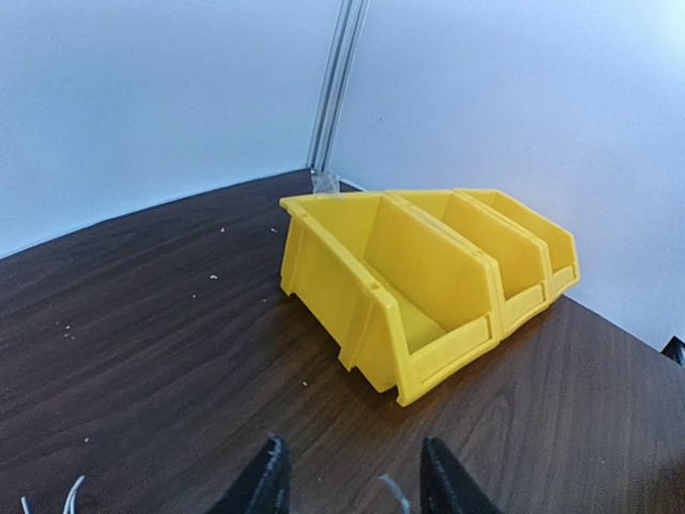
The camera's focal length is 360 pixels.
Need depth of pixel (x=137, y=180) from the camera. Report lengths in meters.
0.384 meters
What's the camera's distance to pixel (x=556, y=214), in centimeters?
46.4 centimeters
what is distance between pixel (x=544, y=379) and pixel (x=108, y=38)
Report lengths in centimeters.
55.0 centimeters
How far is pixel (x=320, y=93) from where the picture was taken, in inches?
23.2 inches
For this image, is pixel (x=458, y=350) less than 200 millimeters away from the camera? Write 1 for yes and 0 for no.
0
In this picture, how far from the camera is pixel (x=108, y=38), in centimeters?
26.2 centimeters
